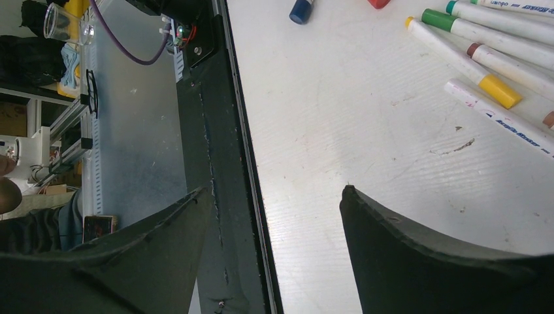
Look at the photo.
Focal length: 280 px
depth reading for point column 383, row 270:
9.1 cm
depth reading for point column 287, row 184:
35.2 cm
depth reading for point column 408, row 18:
27.1 cm
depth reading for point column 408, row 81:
27.5 cm
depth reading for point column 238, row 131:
41.3 cm
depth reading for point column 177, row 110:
50.9 cm
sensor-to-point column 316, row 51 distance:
34.1 cm
